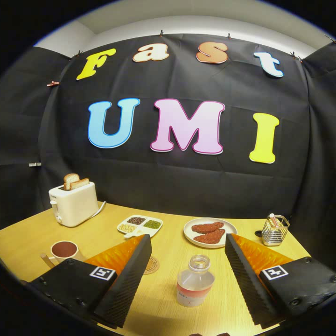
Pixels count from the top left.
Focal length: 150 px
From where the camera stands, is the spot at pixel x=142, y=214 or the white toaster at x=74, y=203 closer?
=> white toaster at x=74, y=203
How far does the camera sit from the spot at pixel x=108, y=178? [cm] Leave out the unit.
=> 79.9
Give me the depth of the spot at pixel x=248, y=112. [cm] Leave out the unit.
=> 65.5
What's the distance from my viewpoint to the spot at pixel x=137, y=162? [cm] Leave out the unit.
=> 76.0
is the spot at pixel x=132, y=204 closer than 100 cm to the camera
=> Yes
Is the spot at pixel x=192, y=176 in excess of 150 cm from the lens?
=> No
